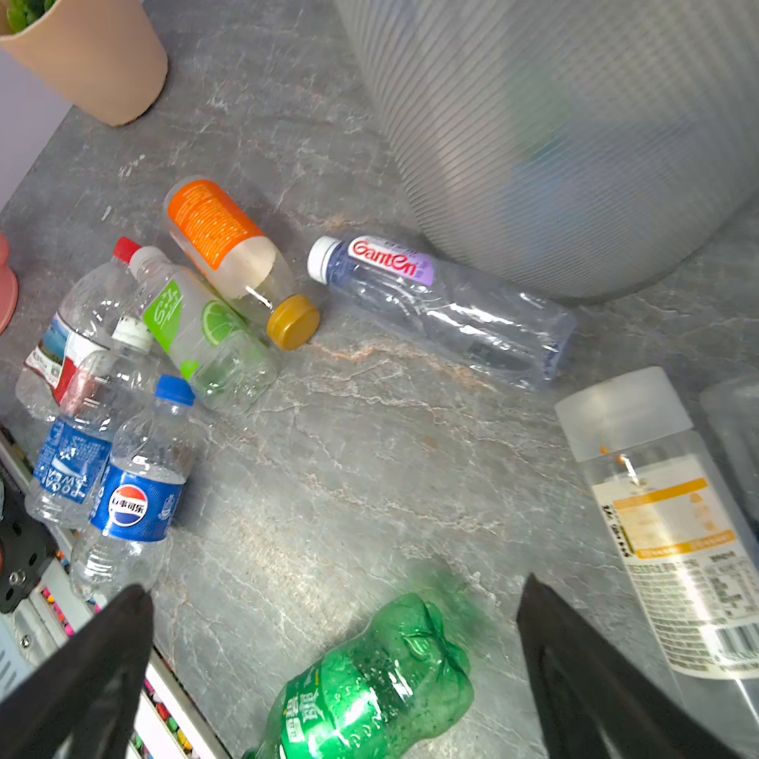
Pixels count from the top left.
Measuring the gap starting at the white-labelled bottle at (x=674, y=525) and ending at the gripper, which direction would the ruler point, from the camera's view, right or left?
Answer:
Left.
For someone standing in front of the camera and facing it, is the white-labelled bottle at (x=674, y=525) to their left or right?
Answer:
Left.
